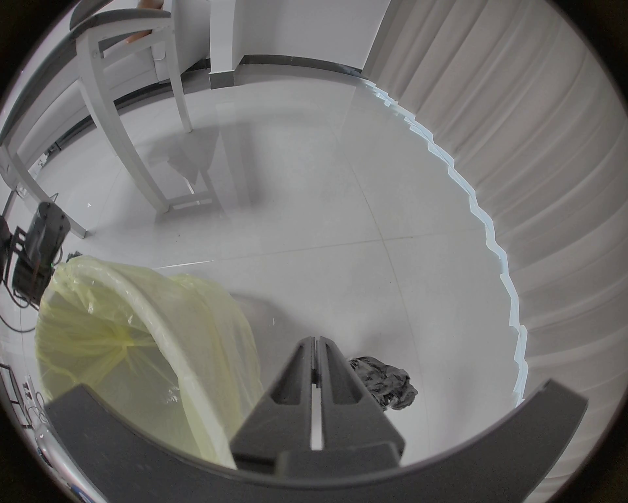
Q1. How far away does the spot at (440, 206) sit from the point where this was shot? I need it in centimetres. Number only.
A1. 55.0

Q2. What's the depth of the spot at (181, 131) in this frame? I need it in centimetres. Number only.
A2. 44.9

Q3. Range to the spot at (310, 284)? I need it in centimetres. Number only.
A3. 33.8

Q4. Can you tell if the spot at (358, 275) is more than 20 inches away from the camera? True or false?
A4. false

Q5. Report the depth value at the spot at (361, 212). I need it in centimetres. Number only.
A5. 44.1

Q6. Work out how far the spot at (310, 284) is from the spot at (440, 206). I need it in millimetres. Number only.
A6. 587

